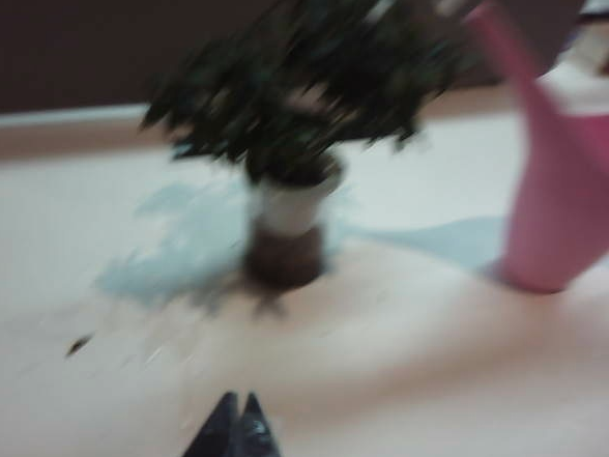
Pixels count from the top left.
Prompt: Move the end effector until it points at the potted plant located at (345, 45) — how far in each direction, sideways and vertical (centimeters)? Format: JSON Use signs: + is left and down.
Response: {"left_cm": -5.0, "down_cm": -2.6}

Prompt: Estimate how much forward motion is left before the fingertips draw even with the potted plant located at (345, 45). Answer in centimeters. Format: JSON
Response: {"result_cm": 30.2}

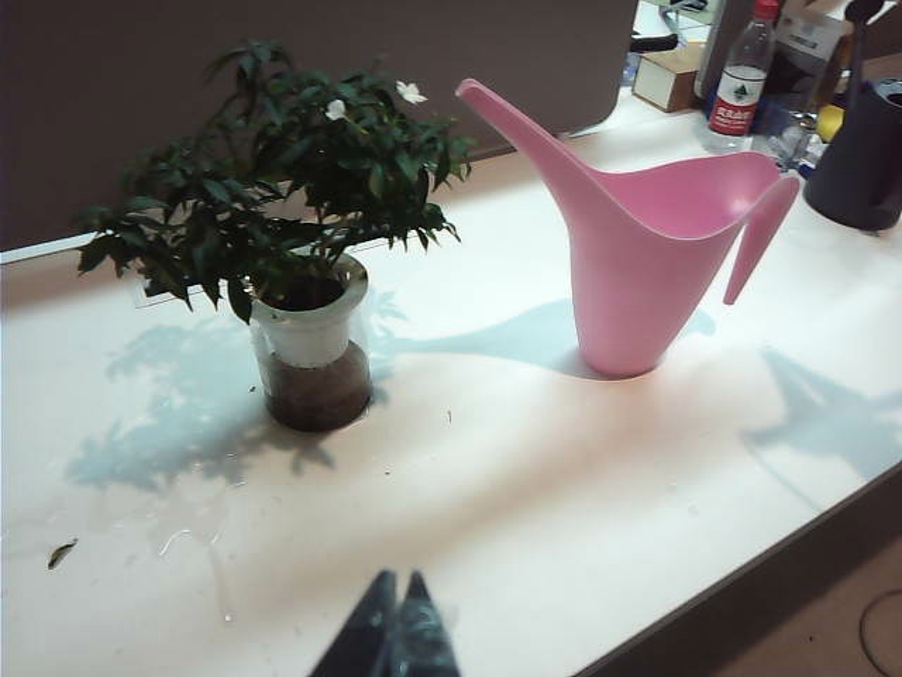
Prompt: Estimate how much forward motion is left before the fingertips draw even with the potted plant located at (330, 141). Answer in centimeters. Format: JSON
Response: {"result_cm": 34.6}

